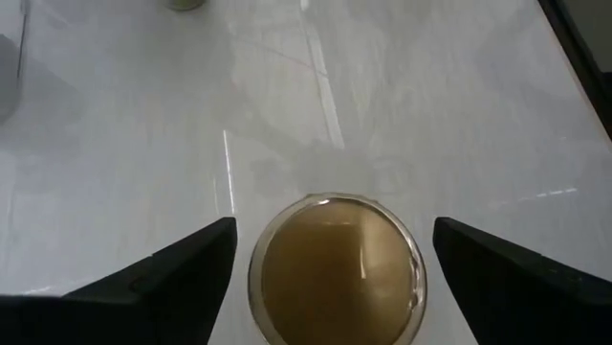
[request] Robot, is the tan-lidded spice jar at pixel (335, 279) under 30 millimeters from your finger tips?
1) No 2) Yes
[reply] 2)
